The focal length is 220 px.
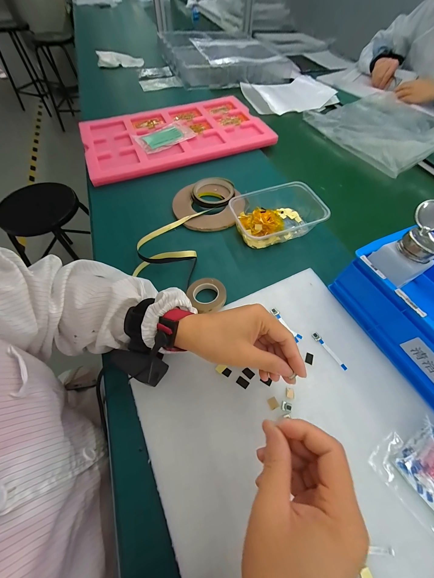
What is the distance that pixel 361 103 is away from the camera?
2.276ft

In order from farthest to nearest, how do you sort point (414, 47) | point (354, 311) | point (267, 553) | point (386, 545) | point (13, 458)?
point (414, 47)
point (354, 311)
point (386, 545)
point (13, 458)
point (267, 553)

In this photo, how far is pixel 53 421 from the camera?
23.0 cm

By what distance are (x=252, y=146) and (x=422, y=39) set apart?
0.874 m

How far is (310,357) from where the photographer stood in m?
0.306

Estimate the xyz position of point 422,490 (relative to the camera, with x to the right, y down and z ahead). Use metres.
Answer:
(0.216, 0.213, 0.231)

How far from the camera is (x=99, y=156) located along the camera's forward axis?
1.830 ft

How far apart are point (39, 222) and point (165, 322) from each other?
1014 mm

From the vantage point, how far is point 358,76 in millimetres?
858

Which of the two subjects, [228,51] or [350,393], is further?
[228,51]

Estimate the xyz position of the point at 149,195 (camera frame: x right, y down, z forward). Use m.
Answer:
(-0.163, -0.227, 0.532)

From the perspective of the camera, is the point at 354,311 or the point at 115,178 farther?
the point at 115,178

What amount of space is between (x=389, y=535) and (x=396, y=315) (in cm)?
22.7

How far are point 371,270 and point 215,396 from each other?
0.260 m

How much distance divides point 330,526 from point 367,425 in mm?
169

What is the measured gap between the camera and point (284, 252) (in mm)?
419

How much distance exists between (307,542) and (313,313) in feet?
0.837

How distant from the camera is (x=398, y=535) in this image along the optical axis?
214 millimetres

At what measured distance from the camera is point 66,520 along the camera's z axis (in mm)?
210

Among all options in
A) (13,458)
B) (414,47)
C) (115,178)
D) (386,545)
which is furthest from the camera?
(414,47)

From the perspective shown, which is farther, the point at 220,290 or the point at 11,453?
the point at 220,290

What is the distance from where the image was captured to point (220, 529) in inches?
8.18

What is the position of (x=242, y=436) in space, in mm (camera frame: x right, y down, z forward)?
(29, 171, 254)
